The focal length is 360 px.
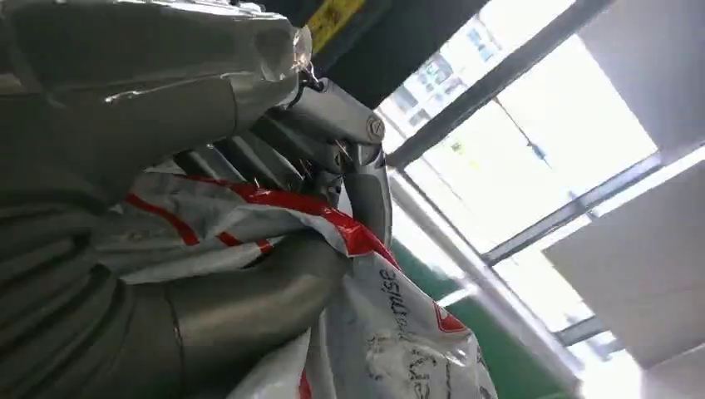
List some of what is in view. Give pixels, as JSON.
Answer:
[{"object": "parcel", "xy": [250, 216]}]

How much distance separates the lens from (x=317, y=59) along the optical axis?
0.290 m
